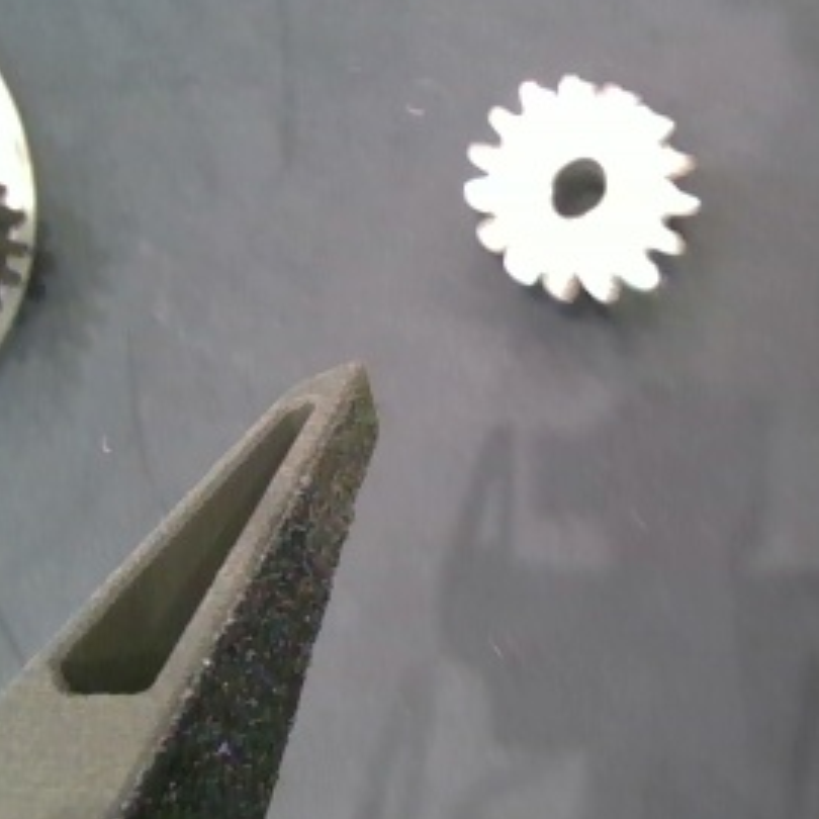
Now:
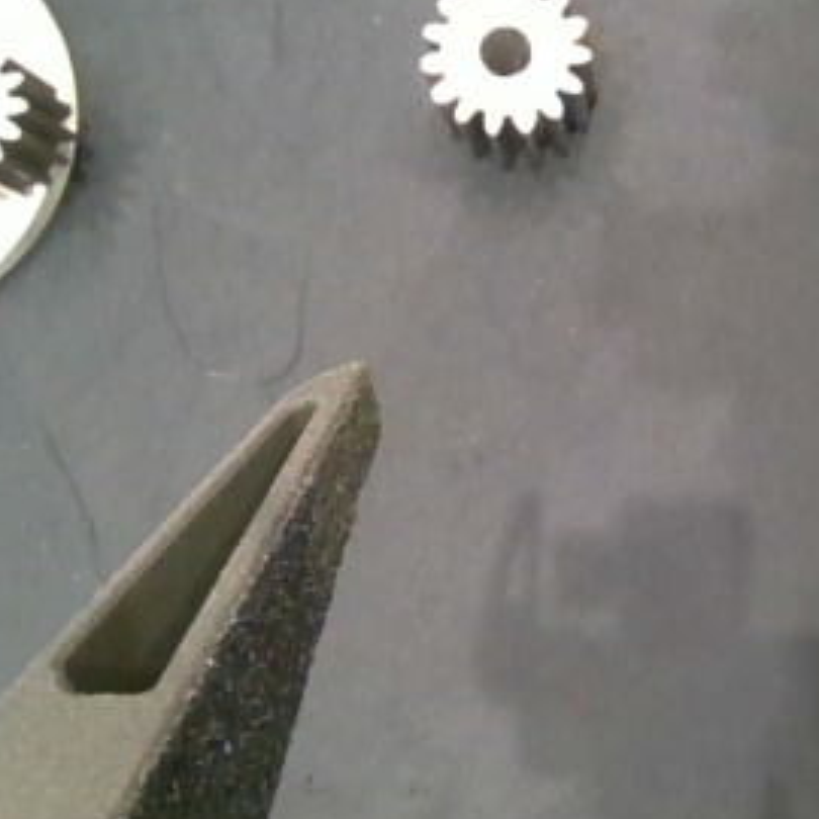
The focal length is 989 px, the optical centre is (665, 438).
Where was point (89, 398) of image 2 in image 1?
[47, 567]
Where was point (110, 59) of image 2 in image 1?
[77, 142]
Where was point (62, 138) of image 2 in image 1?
[11, 252]
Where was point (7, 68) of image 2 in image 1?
out of view
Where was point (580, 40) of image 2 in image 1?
[675, 176]
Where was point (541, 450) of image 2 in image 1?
[593, 663]
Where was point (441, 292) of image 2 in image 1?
[480, 463]
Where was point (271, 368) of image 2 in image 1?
hidden
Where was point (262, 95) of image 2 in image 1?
[266, 200]
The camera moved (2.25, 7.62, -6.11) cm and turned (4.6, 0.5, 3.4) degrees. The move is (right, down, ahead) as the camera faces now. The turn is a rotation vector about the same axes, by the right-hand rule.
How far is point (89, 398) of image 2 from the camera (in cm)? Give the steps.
Match in image 1: (47, 567)
Lens distortion: small
With the camera's turn undone = (47, 567) rotated by (-4.6, -0.5, -3.4) degrees = (37, 687)
Shift in y = 687 − 398 = 289 px
Pixels from centre = 687 − 438 = 249 px
Depth = (focal length × move down − pixels from centre × move ahead) / shift = (989 × 7.62 − 249 × (-6.11)) / 289 = (7536.18 − (-1521.39)) / 289 = 9057.57 / 289 = 31.3 cm
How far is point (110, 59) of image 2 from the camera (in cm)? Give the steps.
Match in image 1: (77, 142)
Lens distortion: small
With the camera's turn undone = (77, 142) rotated by (-4.6, -0.5, -3.4) degrees = (63, 260)
Shift in y = 260 − 59 = 201 px
Pixels from centre = 260 − 438 = -178 px
Depth = (focal length × move down − pixels from centre × move ahead) / shift = (989 × 7.62 − (-178) × (-6.11)) / 201 = (7536.18 − 1087.58) / 201 = 6448.6 / 201 = 32.1 cm
